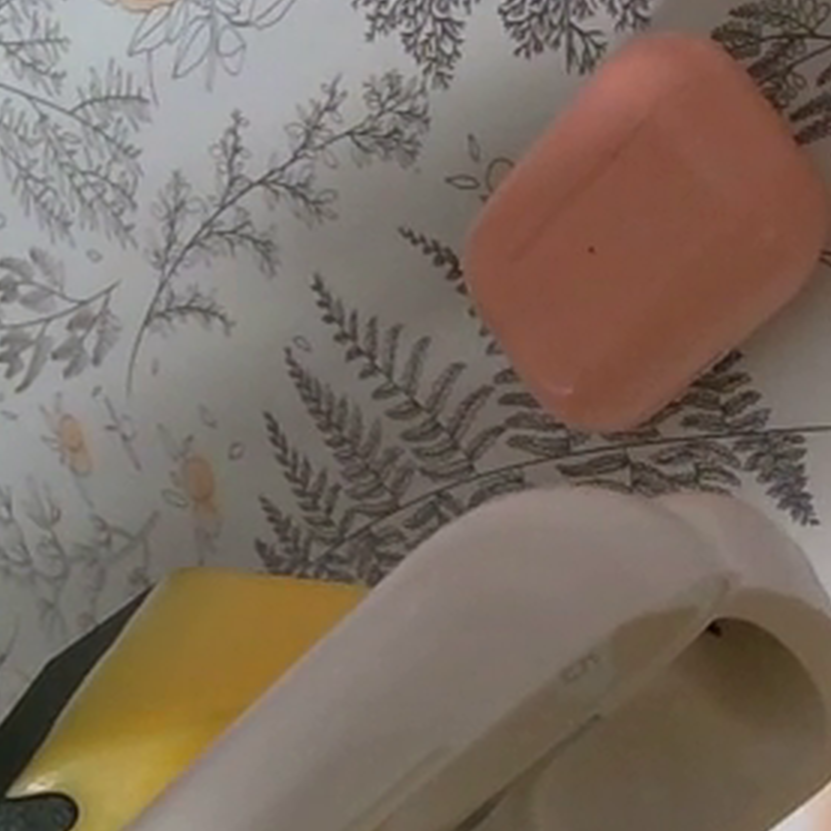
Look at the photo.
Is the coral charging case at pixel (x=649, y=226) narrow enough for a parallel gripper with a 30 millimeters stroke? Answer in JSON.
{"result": false}
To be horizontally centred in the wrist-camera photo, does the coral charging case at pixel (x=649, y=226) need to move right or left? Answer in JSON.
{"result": "left"}
